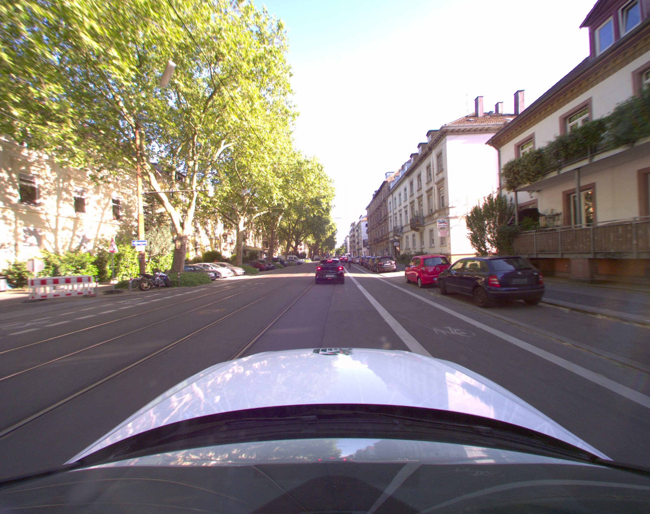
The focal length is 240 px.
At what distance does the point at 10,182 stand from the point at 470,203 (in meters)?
34.3

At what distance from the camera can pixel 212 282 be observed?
1822cm

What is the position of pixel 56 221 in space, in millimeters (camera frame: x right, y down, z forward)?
(-21354, -2634, 19035)

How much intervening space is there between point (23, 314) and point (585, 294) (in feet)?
60.4

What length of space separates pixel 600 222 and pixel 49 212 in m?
33.0

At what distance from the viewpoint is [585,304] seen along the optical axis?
6155mm

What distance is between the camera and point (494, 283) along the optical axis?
6.68 m

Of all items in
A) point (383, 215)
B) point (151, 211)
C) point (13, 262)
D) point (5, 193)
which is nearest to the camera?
point (13, 262)

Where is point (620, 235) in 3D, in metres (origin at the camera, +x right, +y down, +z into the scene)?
(9.06, -0.60, 7.58)

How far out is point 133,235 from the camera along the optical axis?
26.3 m

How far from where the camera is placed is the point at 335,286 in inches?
490

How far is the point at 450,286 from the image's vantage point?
29.1ft

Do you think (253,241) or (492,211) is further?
(253,241)

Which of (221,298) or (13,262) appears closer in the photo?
(221,298)

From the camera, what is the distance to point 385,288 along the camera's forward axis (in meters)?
11.5

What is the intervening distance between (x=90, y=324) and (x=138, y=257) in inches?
746

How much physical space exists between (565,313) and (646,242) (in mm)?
3977

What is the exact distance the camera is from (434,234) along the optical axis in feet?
82.6

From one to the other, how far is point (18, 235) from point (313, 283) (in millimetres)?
20781

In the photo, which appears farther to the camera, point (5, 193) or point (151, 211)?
point (151, 211)

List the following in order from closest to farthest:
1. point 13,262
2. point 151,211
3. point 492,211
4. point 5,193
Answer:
1. point 492,211
2. point 13,262
3. point 5,193
4. point 151,211

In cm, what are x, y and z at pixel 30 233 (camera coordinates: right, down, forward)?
(-2155, -154, 1751)

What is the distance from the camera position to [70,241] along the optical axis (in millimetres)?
20070
